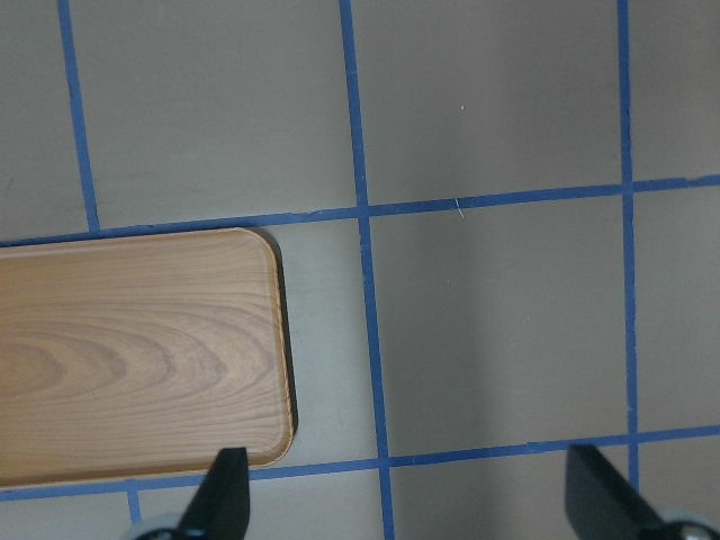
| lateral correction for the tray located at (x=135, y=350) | left |
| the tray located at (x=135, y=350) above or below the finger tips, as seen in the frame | above |
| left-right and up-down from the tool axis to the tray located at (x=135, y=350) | left: 0.224 meters, down: 0.050 meters |
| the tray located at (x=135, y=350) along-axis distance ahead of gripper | 0.319 meters |
